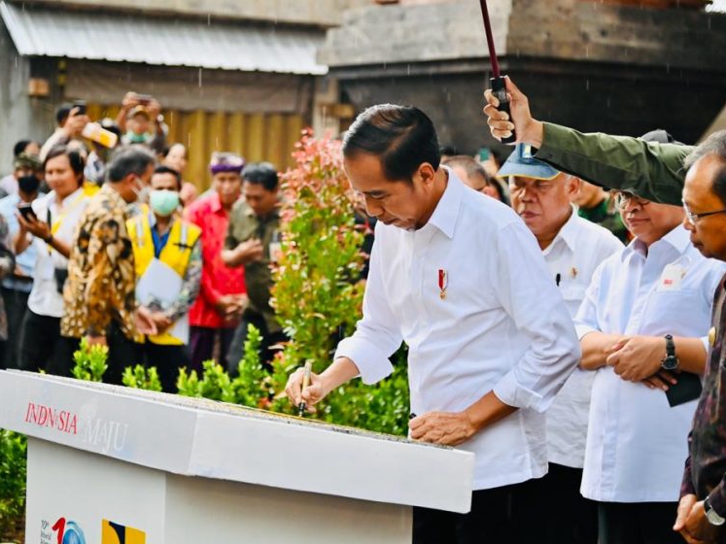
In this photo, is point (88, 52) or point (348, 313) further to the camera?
point (88, 52)

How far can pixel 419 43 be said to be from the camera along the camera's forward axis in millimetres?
10969

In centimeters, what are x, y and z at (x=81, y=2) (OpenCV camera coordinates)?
(-406, -389, 2085)

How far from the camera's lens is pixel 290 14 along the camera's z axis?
2269 centimetres

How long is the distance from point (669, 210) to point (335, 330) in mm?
2905

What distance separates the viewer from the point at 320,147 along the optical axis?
798 centimetres

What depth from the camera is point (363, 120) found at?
4324 mm

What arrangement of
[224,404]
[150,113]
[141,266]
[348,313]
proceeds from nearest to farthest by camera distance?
[224,404] < [348,313] < [141,266] < [150,113]

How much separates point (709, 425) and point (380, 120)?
130cm

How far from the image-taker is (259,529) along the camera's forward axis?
348 centimetres

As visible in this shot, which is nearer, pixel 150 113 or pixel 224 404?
pixel 224 404

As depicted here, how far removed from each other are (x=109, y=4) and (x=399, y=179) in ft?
57.6

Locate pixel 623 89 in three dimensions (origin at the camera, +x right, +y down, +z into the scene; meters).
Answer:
(1.88, -1.31, 10.43)

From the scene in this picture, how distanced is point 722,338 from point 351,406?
3561 mm

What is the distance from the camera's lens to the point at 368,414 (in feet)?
24.3

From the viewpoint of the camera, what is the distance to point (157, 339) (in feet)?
32.1

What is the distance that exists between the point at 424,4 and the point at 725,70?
2286 millimetres

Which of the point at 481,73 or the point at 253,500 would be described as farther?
the point at 481,73

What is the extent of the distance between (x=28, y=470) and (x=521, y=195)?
271cm

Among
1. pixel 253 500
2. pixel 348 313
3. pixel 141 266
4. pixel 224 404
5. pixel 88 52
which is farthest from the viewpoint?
pixel 88 52

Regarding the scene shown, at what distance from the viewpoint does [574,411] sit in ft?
19.0

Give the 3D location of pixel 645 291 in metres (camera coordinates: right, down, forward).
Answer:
(1.02, 0.07, 5.22)

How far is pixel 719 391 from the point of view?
397cm
